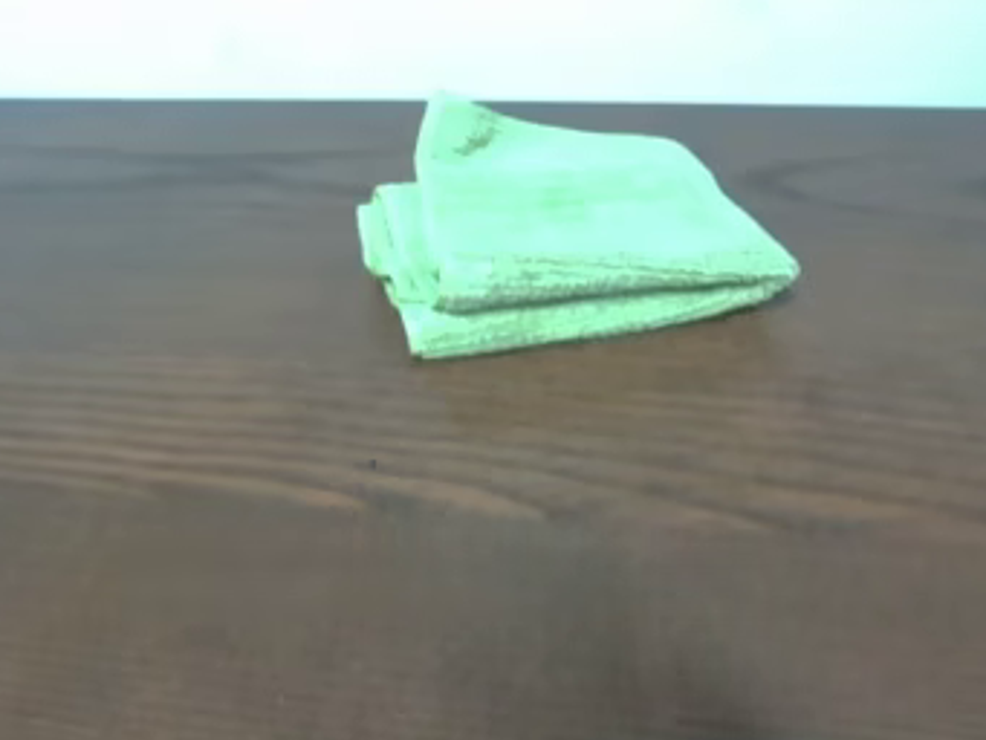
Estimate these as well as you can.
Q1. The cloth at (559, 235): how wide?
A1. approx. 0.152 metres

